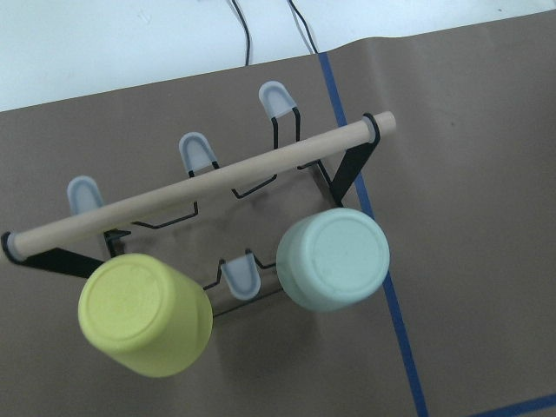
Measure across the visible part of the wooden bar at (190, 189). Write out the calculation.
Real size: about 22.2 cm
Endpoints: (9, 249), (372, 130)
Size in the image = sqrt((372 - 9)^2 + (249 - 130)^2) = 382 px
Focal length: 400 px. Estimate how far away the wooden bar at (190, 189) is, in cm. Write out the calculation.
Distance from the camera = focal length * real size / size in the image = 400 * 22.2 / 382 = 23.2 cm
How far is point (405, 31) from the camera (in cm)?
59.4
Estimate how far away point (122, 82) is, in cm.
56.3
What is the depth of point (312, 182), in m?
0.425
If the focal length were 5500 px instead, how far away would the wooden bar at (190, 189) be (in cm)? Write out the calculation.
Distance from the camera = focal length * real size / size in the image = 5500 * 22.2 / 382 = 319.6 cm
